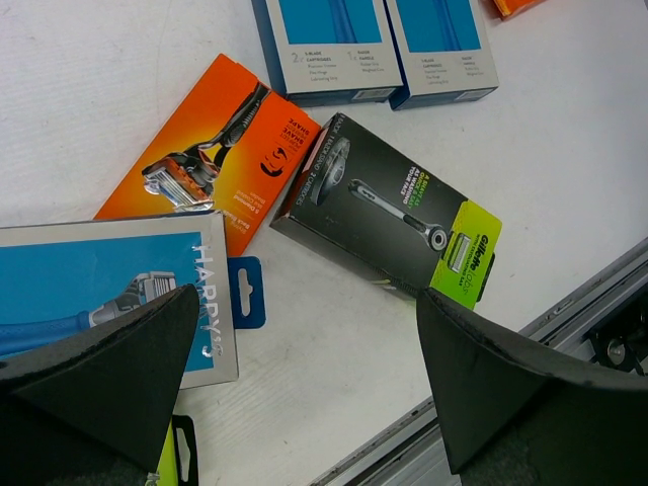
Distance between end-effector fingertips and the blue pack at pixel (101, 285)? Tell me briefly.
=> Measured from the fingertips, the blue pack at pixel (101, 285) is 158 mm away.
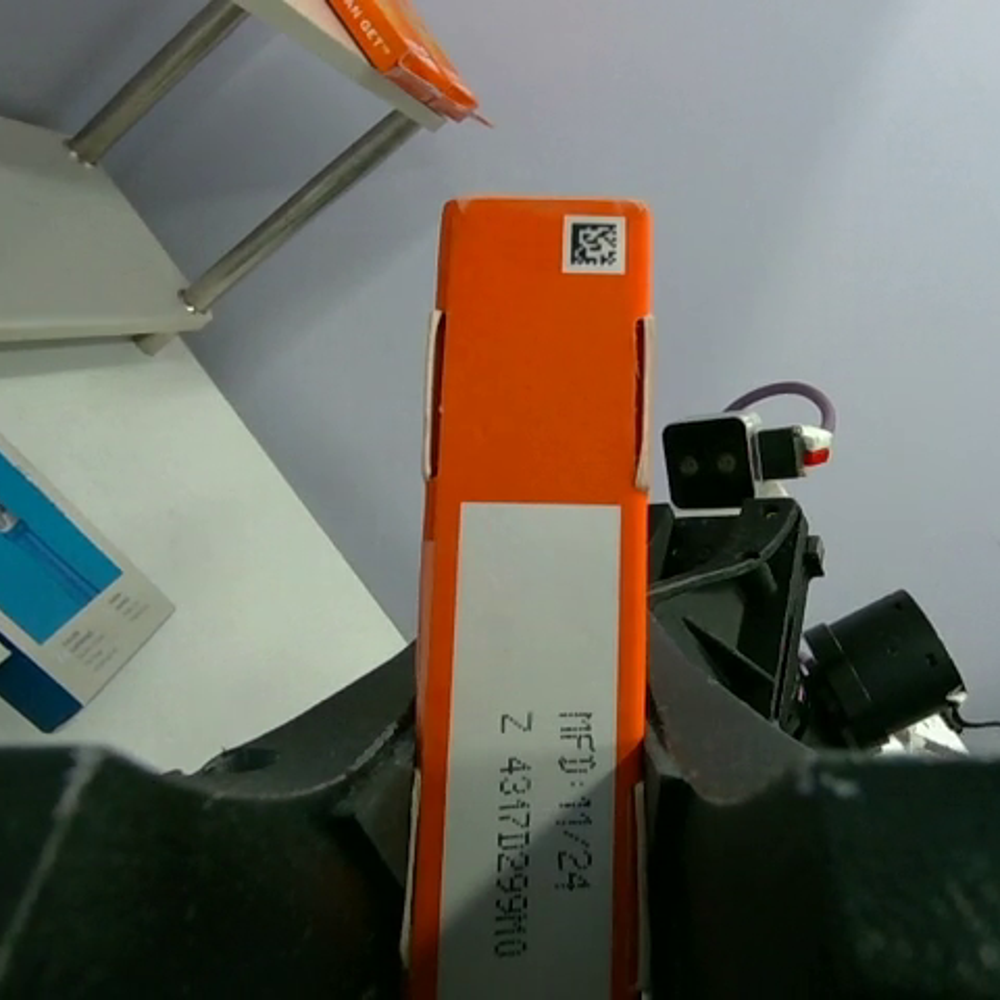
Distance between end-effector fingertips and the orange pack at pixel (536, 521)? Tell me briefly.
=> Measured from the fingertips, the orange pack at pixel (536, 521) is 67 mm away.
